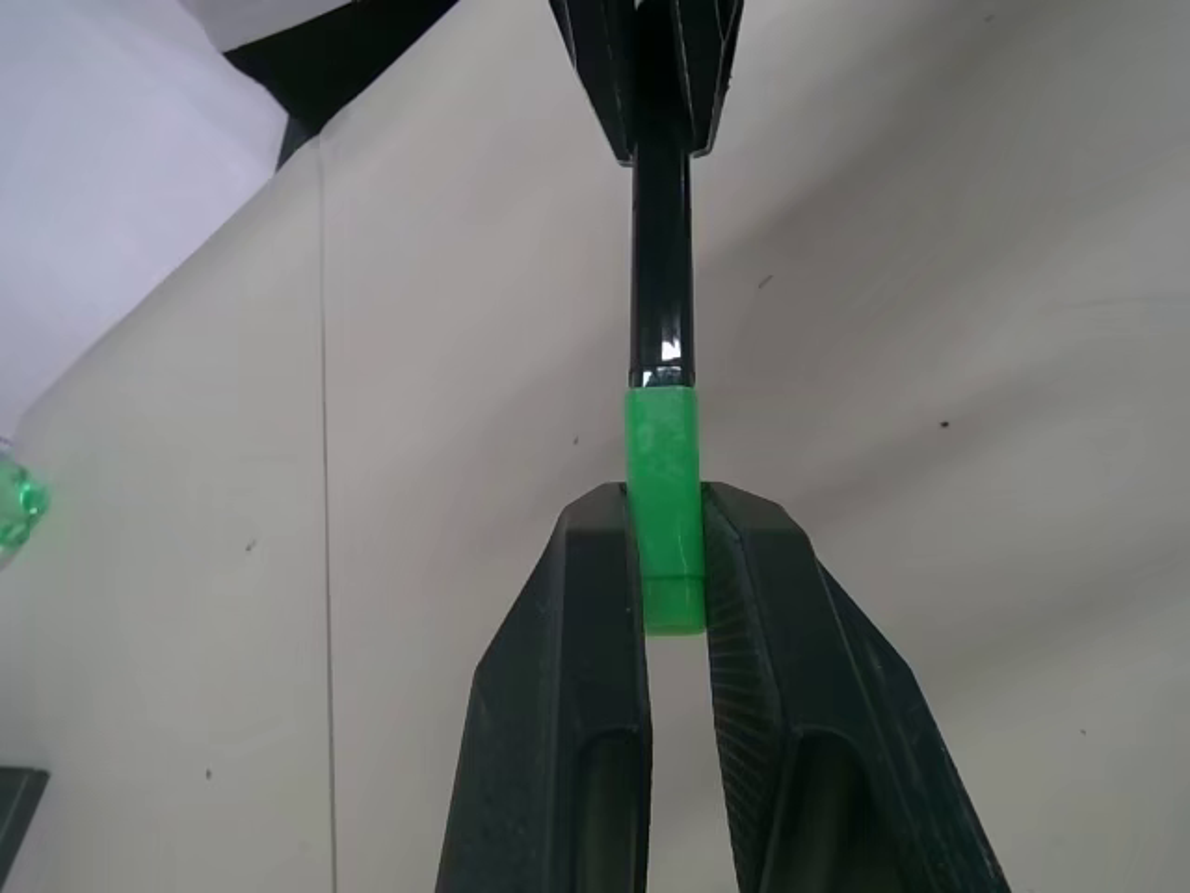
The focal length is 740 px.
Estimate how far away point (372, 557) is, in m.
0.283
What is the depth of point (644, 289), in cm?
10.7
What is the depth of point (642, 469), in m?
0.095
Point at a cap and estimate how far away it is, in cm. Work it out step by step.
Position in the image: (666, 490)
Endpoints: (659, 388), (670, 635)
Span in pixels = sqrt((670 - 659)^2 + (635 - 388)^2) = 247 px
True span ≈ 3.2 cm
Depth = focal length * true span / span in pixels = 740 * 3.2 / 247 = 9.6 cm
